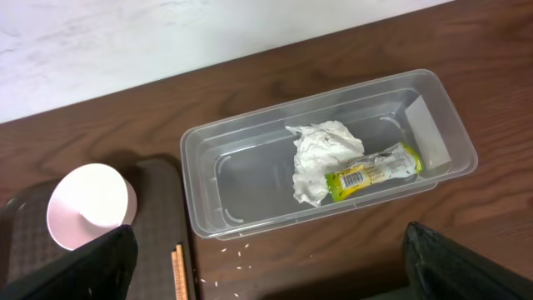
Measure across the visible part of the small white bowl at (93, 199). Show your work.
Real span ≈ 12.3 cm
Opposite edges: (46, 222), (129, 184)
Span in the image = √((129 - 46)² + (222 - 184)²) = 91 px
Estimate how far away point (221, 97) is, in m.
0.458
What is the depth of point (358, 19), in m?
0.459
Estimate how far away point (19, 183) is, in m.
0.451
